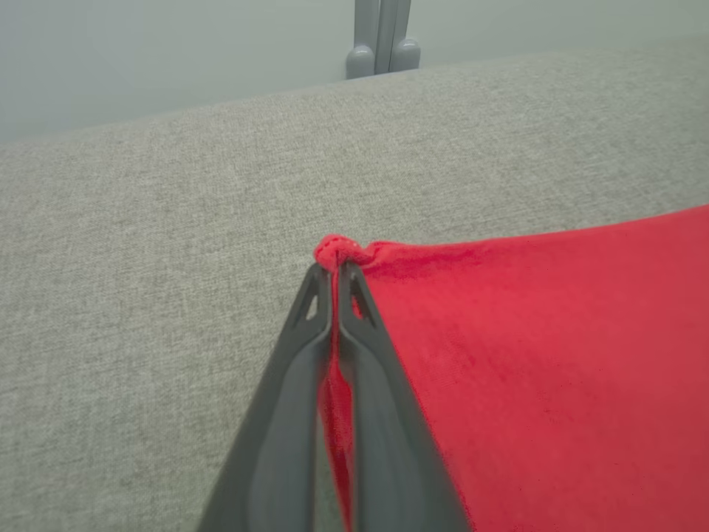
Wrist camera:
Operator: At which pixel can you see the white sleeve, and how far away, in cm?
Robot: Can't see any white sleeve.
Operator: How far into the scene is the surface at (273, 33), counting from the camera in cm? Roughly is fine.
Robot: 43
Operator: Does this frame include the pale wall? Answer yes or no.
Robot: Yes.
